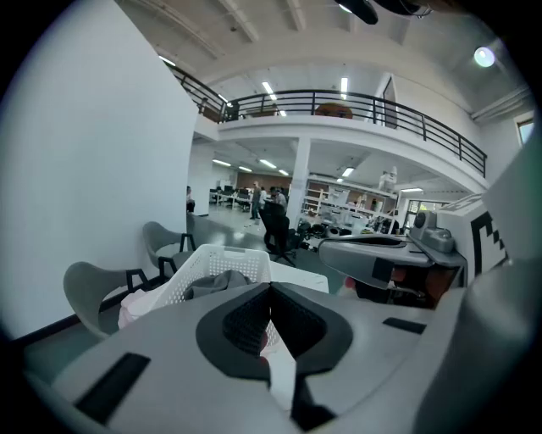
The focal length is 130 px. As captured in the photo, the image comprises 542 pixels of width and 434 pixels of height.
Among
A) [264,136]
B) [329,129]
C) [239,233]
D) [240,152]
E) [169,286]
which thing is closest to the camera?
[169,286]

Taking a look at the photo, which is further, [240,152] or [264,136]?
[240,152]

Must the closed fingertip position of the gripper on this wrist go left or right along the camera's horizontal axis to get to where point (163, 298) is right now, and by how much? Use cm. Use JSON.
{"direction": "left", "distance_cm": 23.6}

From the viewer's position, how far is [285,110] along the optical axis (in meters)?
2.443

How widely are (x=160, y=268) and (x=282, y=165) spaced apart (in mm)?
4720

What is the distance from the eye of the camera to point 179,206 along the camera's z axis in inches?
49.35

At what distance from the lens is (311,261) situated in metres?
2.319

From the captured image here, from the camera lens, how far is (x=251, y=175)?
5476 millimetres

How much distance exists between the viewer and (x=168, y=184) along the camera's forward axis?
1060 millimetres

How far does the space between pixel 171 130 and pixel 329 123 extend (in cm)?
250.8

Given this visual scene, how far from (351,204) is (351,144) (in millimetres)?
1181

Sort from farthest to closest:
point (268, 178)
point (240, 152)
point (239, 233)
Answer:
point (268, 178) > point (240, 152) > point (239, 233)

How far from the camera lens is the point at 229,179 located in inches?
218.94

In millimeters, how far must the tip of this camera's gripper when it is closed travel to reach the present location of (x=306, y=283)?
625

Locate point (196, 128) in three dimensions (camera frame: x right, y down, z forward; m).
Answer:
(-1.732, -2.127, 2.412)

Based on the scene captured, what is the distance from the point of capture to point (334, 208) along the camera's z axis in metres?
2.391

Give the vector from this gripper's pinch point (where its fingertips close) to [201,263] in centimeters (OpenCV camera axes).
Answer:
(-25.8, 10.9, 30.6)

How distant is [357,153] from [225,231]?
3.852 metres

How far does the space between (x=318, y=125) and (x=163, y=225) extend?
9.681 feet

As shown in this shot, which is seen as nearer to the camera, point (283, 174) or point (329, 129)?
point (329, 129)

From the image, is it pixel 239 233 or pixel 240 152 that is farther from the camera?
pixel 240 152

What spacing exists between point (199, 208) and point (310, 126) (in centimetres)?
418.2

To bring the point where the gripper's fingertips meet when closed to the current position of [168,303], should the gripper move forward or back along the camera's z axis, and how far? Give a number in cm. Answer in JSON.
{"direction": "forward", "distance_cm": 9.7}

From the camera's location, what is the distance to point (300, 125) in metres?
2.245

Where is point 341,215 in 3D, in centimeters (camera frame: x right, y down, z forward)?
(139.3, -5.2, 231.1)

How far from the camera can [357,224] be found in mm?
2145

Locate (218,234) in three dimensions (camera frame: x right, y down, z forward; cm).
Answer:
(-128.4, 39.4, 300.6)
